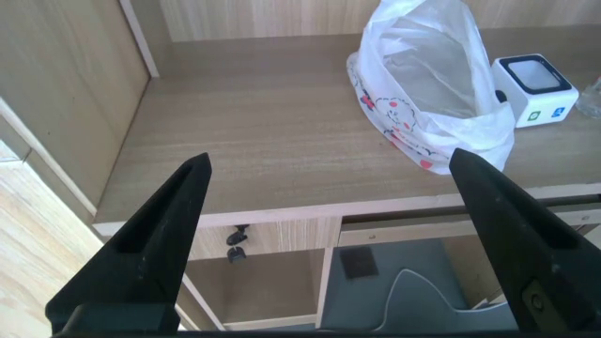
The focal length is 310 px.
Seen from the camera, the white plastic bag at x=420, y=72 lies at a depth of 0.593 m.
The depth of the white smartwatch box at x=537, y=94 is 0.475 m.
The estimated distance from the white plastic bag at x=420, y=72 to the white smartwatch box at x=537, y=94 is 0.194 m.
